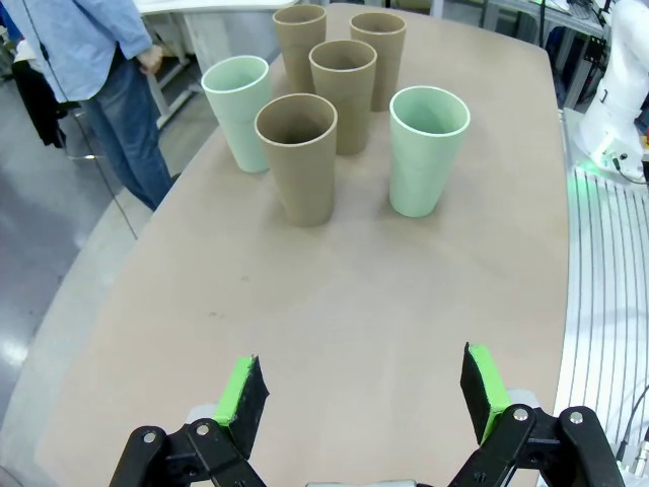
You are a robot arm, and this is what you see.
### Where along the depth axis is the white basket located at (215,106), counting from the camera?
no white basket visible

### How far from the camera would you say the point at (57,256) is?
1.459 metres

